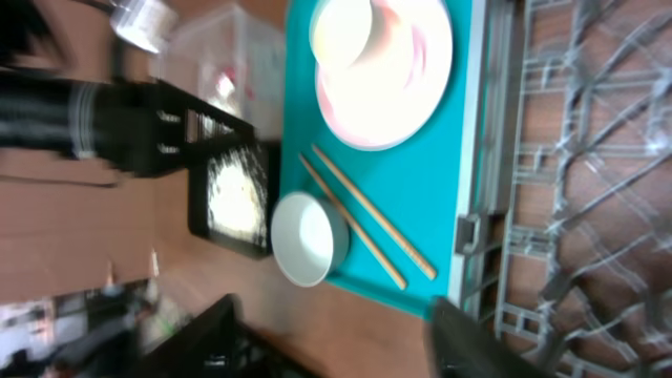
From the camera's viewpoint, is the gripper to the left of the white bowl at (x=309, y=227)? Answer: no
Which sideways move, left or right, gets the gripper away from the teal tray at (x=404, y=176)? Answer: left
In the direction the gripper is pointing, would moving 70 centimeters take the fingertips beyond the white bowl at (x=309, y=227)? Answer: yes
